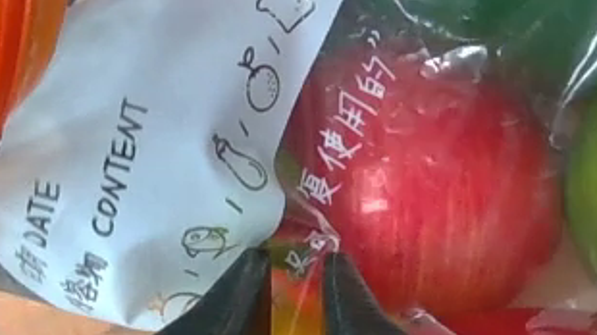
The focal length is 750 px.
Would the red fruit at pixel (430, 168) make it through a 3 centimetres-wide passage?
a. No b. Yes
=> a
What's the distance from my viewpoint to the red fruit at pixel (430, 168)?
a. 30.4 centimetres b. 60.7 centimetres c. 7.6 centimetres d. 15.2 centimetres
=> d
